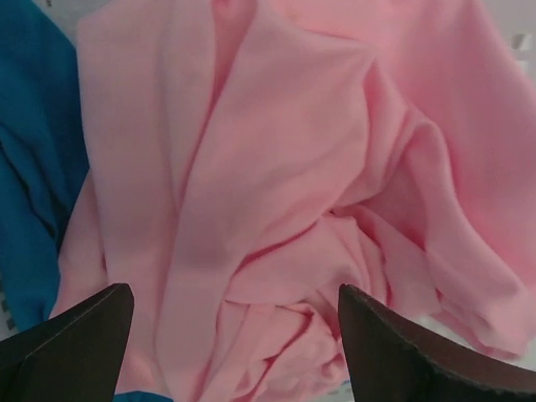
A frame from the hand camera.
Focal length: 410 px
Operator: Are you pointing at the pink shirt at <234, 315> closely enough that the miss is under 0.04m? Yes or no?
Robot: no
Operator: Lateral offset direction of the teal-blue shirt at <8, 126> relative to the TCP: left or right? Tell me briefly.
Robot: Measured against the claw, the teal-blue shirt at <8, 126> lies left.
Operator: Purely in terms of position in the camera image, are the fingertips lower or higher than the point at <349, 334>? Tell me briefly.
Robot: The fingertips are higher in the camera image.
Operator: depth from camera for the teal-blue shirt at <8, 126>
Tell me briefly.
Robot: The distance between the lens and the teal-blue shirt at <8, 126> is 0.160m.
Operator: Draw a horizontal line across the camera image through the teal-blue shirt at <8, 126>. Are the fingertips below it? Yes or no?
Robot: Yes.
